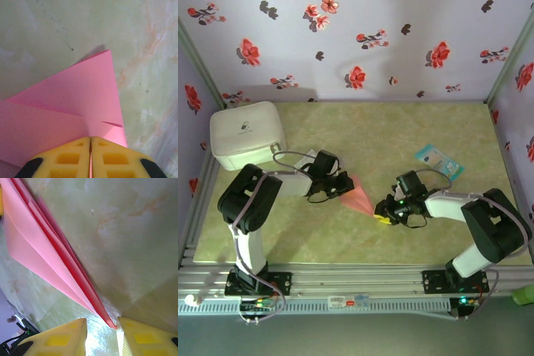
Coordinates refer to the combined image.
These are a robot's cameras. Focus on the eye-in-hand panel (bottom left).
1. What's the camera's distance to the plane seen at column 42, row 248? Tell me briefly.
Somewhere near 0.109m.
2. You're trying to reach the plane seen at column 42, row 248. Move left or right? Tell me briefly.
Should be left.
3. In the wrist-mounted camera's frame, is an up or a down shift needed to point at the plane seen at column 42, row 248? Tell me briefly.
Head up to aim at the plane seen at column 42, row 248.
